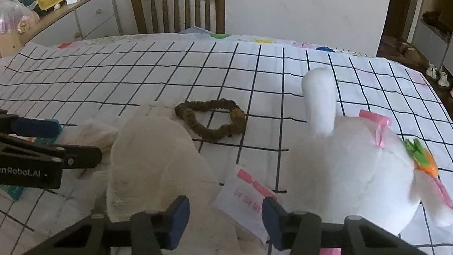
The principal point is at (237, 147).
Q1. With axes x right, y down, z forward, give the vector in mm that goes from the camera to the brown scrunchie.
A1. (-43, -35, 261)

